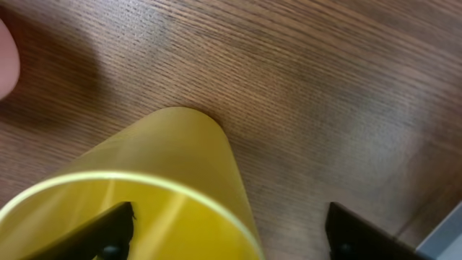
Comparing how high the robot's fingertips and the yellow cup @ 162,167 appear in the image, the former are lower.
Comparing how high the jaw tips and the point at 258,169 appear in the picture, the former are lower.
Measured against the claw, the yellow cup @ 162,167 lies left.
